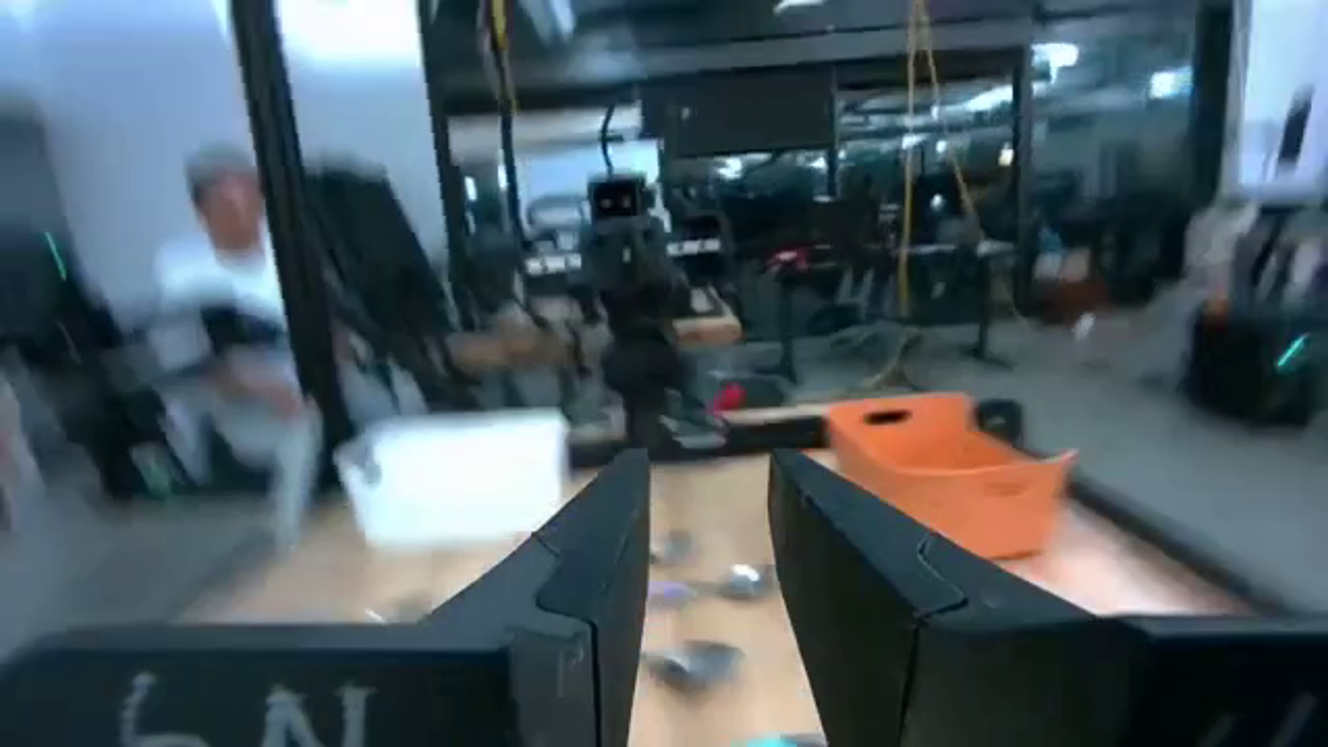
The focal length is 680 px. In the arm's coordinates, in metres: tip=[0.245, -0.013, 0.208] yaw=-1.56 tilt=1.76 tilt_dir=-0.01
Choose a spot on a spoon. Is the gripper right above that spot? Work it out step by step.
Spoon: pixel (694, 665)
Spot straight below the gripper: below the image
Offset right in the image ≈ -0.012 m
Offset up in the image ≈ 0.254 m
Image right, in the arm's axes = (cos(yaw), sin(yaw)) = (cos(-1.56), sin(-1.56)) = (0.011, -1.000)
Image up, in the arm's axes = (-sin(yaw), cos(yaw)) = (1.000, 0.011)
Move = offset right × image right + offset up × image up = -0.012 × (0.011, -1.000) + 0.254 × (1.000, 0.011) = (0.254, 0.015) m
Goal = tip + move = (0.245, -0.013) + (0.254, 0.015) = (0.499, 0.002) m
Distance to move = √(0.254² + 0.015²) = 0.254 m
Lined up (within 0.02 m)? 0.254 ≥ 0.02, so no
